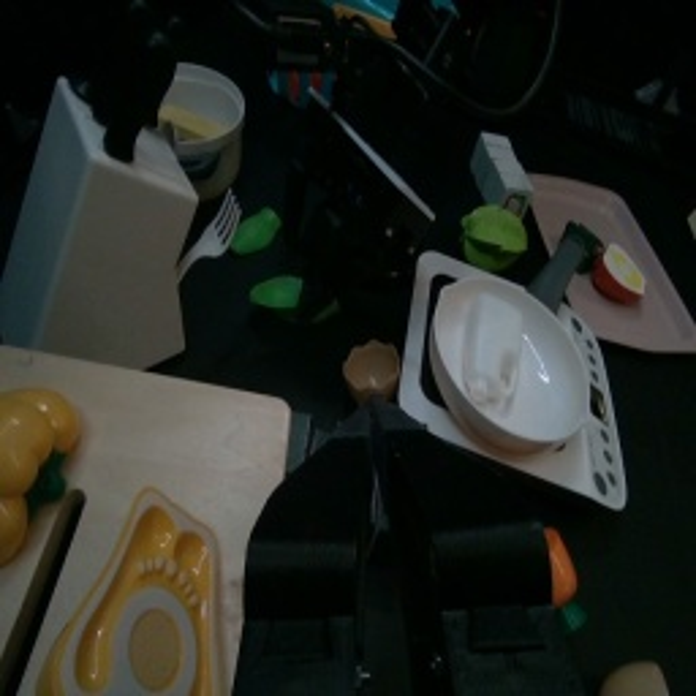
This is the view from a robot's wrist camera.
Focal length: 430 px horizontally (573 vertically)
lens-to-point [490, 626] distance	0.070 m
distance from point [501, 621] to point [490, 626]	0.002 m
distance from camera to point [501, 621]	0.070 m
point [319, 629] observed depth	0.070 m
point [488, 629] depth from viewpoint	0.070 m
